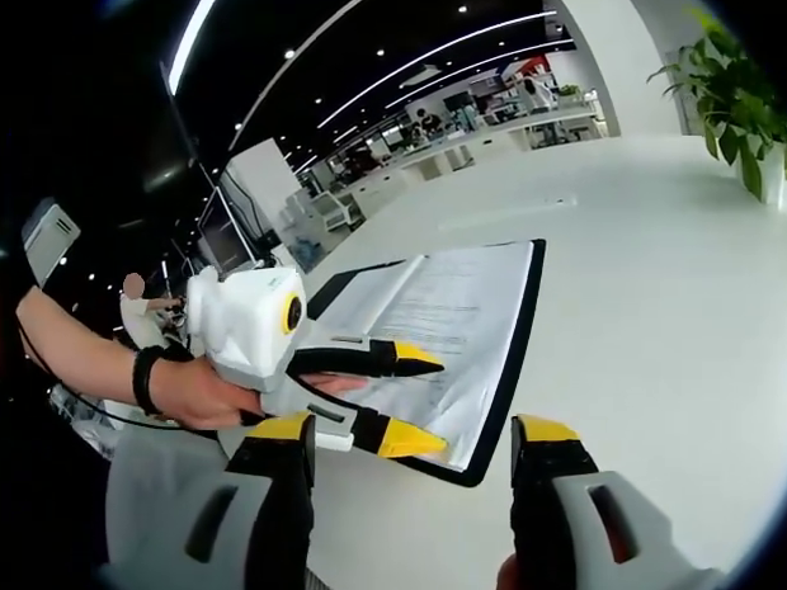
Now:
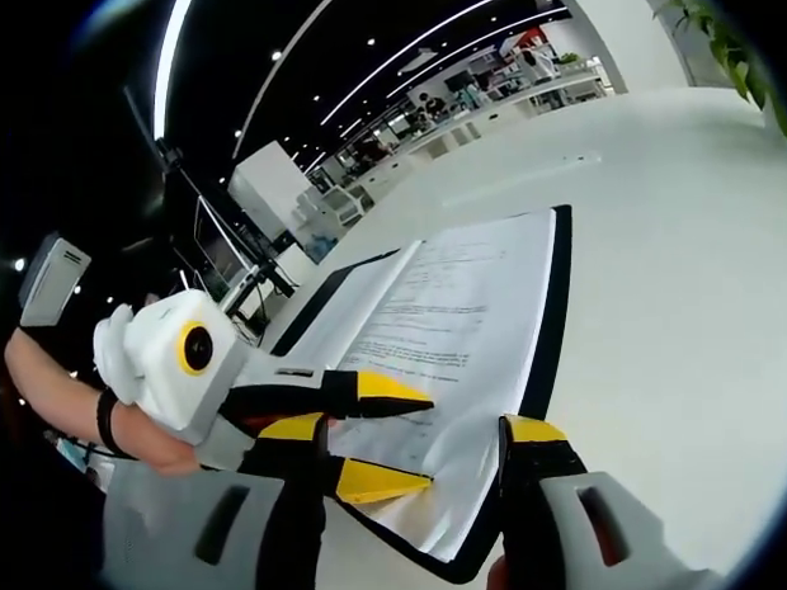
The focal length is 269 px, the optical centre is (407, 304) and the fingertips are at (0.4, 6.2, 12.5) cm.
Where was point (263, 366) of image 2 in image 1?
[320, 333]
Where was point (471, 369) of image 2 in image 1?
[469, 346]
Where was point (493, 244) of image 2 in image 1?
[483, 264]
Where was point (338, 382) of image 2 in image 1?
[380, 348]
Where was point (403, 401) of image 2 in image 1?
[424, 363]
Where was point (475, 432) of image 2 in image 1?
[473, 384]
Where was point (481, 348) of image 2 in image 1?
[475, 334]
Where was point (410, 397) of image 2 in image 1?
[430, 361]
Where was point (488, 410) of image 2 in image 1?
[481, 372]
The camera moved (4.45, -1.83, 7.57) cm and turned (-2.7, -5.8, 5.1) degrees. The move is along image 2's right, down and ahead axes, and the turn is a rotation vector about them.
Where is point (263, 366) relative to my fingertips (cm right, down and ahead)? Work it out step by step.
Match in image 1: (320, 333)
Lens distortion: too large to triangulate
Estimated depth ≈ 15.5 cm
Right of the camera ≈ -9.5 cm
Down from the camera ≈ 4.1 cm
Offset = (right, down, depth) − fingertips = (-9.5, 4.1, 15.5) − (0.4, 6.2, 12.5) = (-9.9, -2.1, 3.0) cm
Between the fingers? no
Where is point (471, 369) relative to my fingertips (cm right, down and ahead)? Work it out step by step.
Match in image 1: (469, 346)
Lens distortion: small
With the camera's turn undone = (469, 346) rotated by (2.7, 5.8, -5.1) degrees = (501, 327)
Shift in y = 327 − 369 = -42 px
Pixels from centre = 327 − 304 = 23 px
Depth = (focal length × move down − pixels from centre × move ahead) / shift = (269 × (-1.83) − 23 × 7.57) / (-42) = (-492.27 − 174.11) / (-42) = -666.38 / (-42) = 15.9 cm
Right of the camera ≈ 3.9 cm
Down from the camera ≈ 4.1 cm
Offset = (right, down, depth) − fingertips = (3.9, 4.1, 15.9) − (0.4, 6.2, 12.5) = (3.5, -2.1, 3.4) cm
Between the fingers? no
